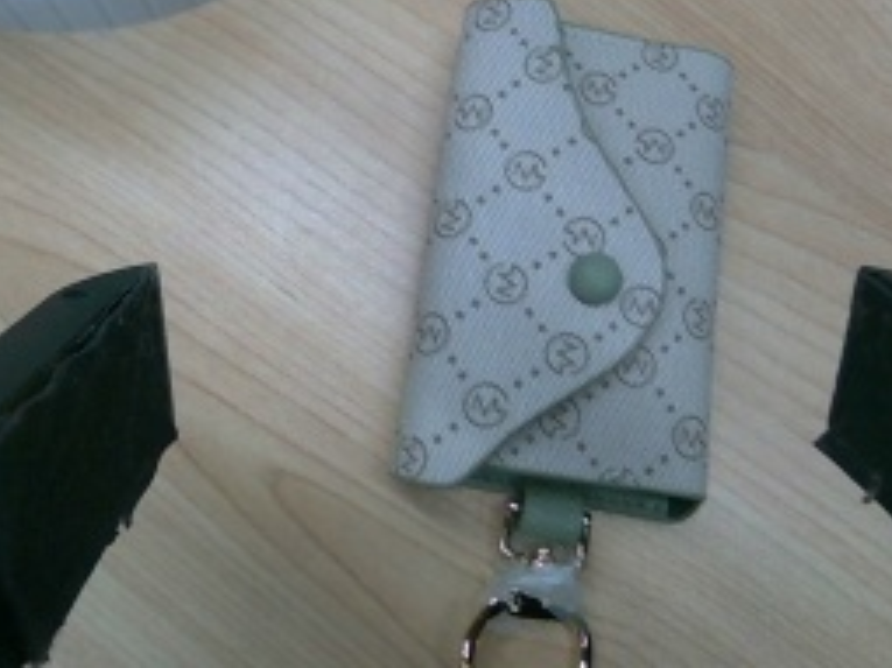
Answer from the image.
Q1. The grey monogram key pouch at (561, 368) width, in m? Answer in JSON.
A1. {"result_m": 0.061}

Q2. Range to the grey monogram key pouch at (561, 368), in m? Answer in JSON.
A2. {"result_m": 0.146}

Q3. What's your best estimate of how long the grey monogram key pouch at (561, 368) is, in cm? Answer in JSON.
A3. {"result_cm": 10.1}

